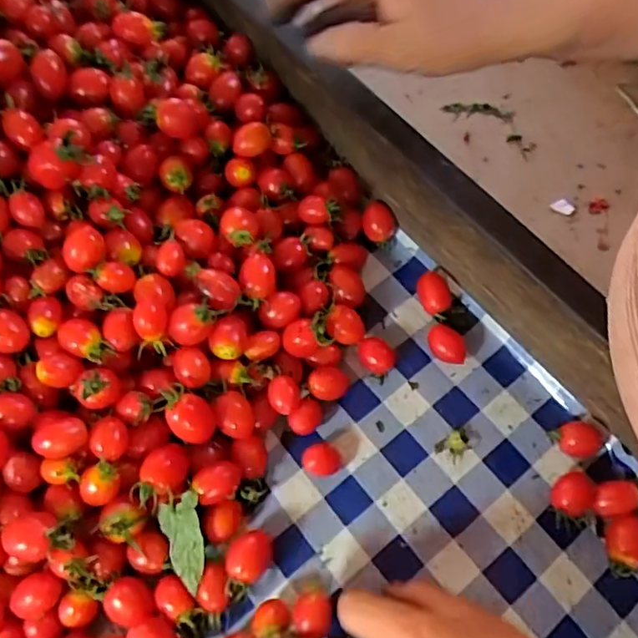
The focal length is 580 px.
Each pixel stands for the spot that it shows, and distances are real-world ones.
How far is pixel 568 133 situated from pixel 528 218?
0.261 m

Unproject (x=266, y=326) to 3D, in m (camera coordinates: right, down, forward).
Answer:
(-0.037, 0.005, 0.411)

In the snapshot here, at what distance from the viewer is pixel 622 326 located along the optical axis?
23.9cm

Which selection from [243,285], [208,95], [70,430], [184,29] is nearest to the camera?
[70,430]

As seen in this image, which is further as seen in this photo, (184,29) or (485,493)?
(184,29)

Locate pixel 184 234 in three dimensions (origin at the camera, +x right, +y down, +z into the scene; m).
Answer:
(-0.093, -0.059, 0.403)

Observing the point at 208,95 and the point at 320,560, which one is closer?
the point at 320,560

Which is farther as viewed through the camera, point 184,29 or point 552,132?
point 552,132

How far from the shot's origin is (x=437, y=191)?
0.376 metres

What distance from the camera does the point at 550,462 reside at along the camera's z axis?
39.3cm

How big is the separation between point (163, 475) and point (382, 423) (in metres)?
0.150

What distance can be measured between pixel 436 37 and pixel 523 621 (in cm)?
34.7

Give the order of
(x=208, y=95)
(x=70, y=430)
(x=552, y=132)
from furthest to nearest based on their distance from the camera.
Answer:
(x=552, y=132)
(x=208, y=95)
(x=70, y=430)

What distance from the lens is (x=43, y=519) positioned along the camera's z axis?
0.343 metres

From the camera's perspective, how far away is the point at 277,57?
455 mm

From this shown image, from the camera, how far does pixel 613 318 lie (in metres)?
0.247

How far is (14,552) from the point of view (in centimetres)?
33.4

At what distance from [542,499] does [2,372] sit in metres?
0.355

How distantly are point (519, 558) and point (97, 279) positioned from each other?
0.320 metres

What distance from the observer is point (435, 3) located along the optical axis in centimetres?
32.2

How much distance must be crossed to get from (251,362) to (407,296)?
134 millimetres

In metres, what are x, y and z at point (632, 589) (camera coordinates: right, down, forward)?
(0.193, 0.167, 0.355)

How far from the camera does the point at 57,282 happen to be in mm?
373
